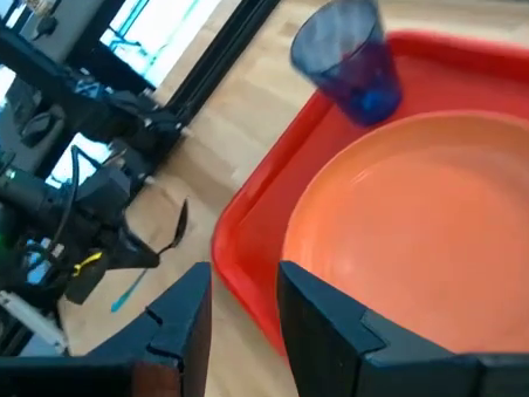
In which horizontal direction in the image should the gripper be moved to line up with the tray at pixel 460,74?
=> Right
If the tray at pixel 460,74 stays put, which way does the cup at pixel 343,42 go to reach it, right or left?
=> Right
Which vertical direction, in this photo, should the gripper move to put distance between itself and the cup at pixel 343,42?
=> Down
